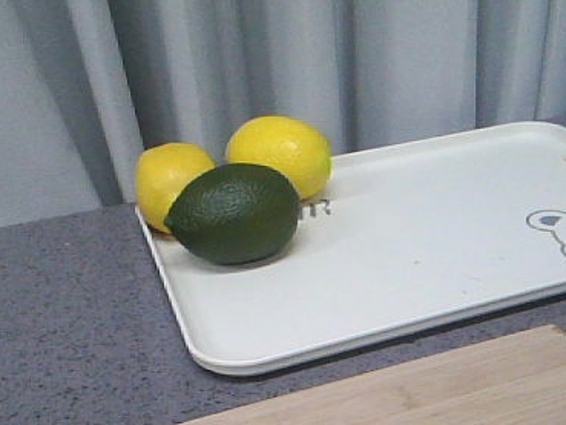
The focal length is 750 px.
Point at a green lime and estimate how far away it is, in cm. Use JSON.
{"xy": [236, 215], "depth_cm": 46.4}
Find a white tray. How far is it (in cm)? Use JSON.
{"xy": [440, 230], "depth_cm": 52.8}
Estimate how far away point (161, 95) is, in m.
0.622
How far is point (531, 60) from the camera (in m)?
0.708
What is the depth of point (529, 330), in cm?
39.3
